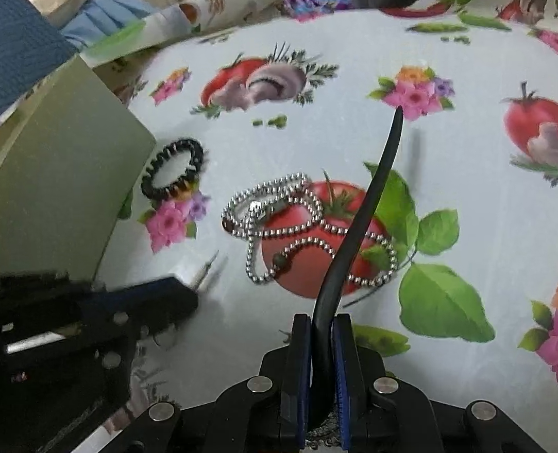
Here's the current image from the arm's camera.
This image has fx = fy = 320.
I'd like the distance from the camera to the surface at [371, 198]. Roughly is fine. About 14 cm
Estimate depth: the surface at [286, 244]. Roughly is fine. About 17 cm
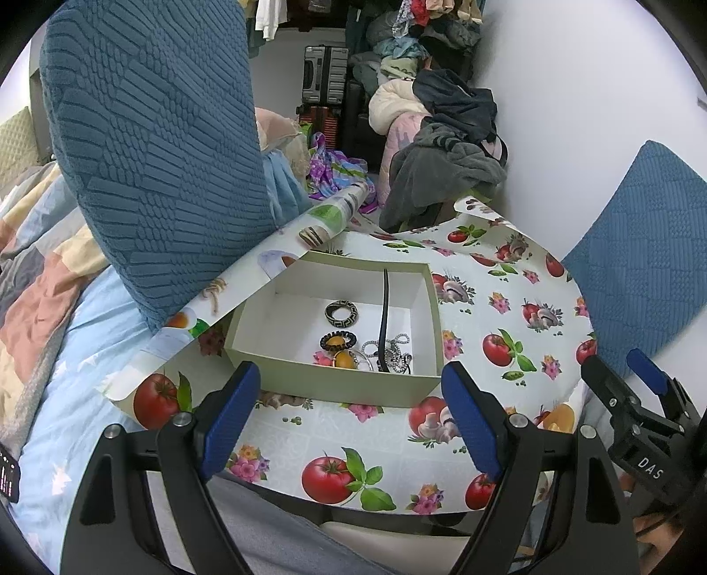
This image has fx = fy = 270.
I'd like the distance from the camera to the surface at [347, 107]. Roughly is fine. About 133 cm
Estimate depth: the surface at [282, 119]. Roughly is fine. About 54 cm
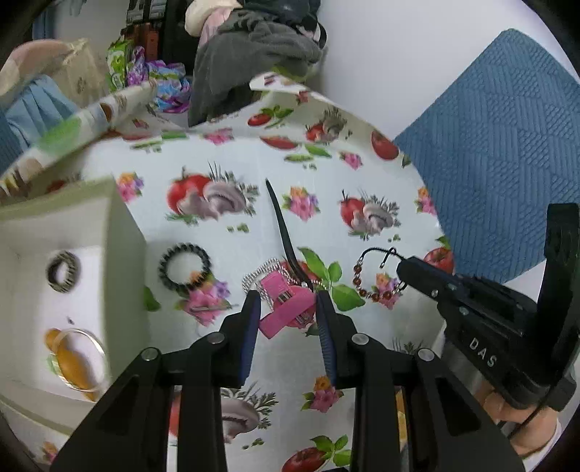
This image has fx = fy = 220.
I'd like the distance from the camera to the surface at [317, 57]. Roughly is fine. About 50 cm
Estimate depth: the surface at [322, 244]. Roughly is fine. About 29 cm
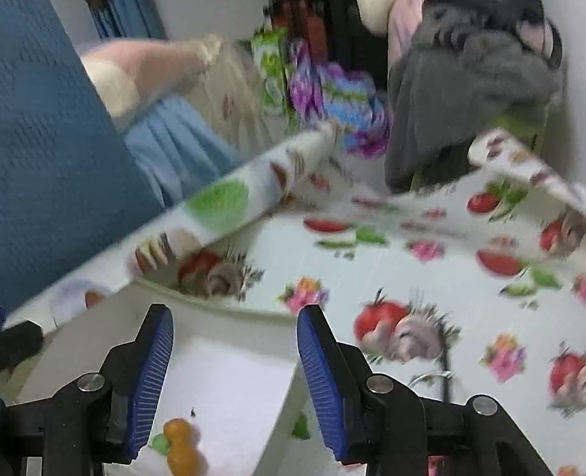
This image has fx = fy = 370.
I'd like the distance from the camera to the surface at [35, 68]. Roughly is fine. About 29 cm
Estimate depth: the surface at [340, 19]. Roughly is fine. About 128 cm
